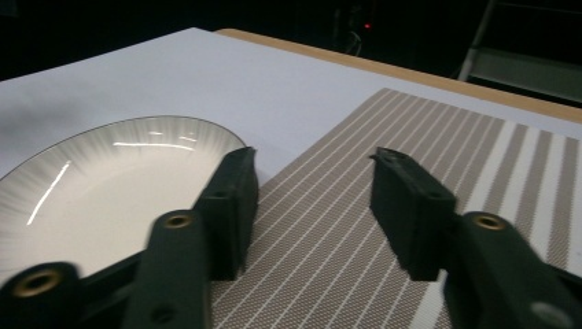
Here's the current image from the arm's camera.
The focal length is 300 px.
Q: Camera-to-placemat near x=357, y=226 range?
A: 230 mm
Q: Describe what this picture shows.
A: A robot gripper's two dark fingers reach over a white table with a pale plate on the left and a brown and white striped placemat on the right.
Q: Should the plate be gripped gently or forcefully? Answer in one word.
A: Gently
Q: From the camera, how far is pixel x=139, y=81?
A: 446 mm
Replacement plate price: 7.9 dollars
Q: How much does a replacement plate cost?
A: A replacement plate costs 7.9 dollars.
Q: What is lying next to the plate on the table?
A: A striped placemat is lying next to the plate.
